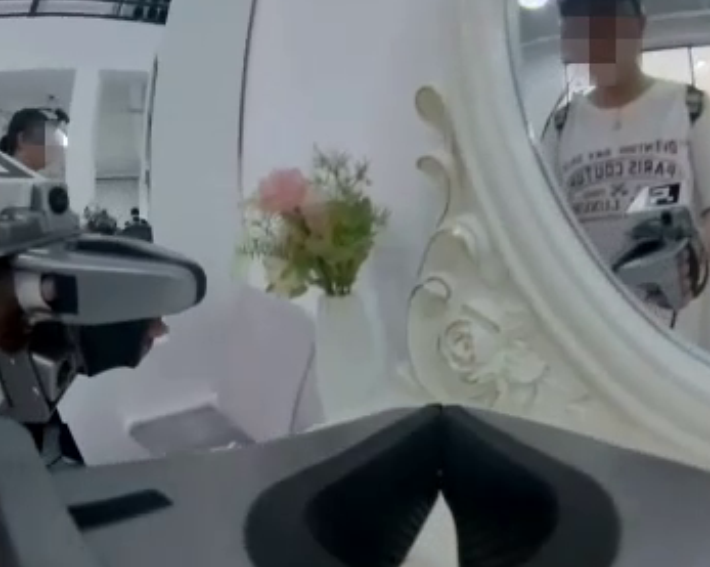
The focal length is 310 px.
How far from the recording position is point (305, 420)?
0.55 metres

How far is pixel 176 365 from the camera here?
2.851ft

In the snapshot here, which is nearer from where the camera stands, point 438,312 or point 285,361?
point 438,312

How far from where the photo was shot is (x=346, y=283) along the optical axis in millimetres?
360

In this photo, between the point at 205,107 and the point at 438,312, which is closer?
the point at 438,312

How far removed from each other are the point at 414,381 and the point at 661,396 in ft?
0.79

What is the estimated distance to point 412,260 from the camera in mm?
357

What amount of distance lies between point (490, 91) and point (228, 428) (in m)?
0.96

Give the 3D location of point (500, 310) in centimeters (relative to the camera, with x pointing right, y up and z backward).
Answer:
(11.4, -2.3, -22.7)

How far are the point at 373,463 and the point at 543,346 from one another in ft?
0.61

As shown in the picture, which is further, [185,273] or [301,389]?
[301,389]

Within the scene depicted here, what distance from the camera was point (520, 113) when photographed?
186mm

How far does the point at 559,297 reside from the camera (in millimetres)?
175

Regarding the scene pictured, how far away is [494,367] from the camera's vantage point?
235 millimetres

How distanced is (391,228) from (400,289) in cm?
7.7

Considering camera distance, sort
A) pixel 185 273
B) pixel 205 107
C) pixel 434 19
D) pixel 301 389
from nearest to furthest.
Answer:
1. pixel 185 273
2. pixel 434 19
3. pixel 301 389
4. pixel 205 107

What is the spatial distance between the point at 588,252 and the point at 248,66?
3.337ft

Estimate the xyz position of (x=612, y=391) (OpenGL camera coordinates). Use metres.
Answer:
(0.166, -0.079, -0.155)

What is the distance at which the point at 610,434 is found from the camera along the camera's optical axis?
167mm

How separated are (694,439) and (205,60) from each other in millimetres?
1182

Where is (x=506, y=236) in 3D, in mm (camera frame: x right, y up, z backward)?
(108, 34, -201)

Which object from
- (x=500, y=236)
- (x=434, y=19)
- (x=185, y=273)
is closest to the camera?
(x=185, y=273)

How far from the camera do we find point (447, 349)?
0.858 ft
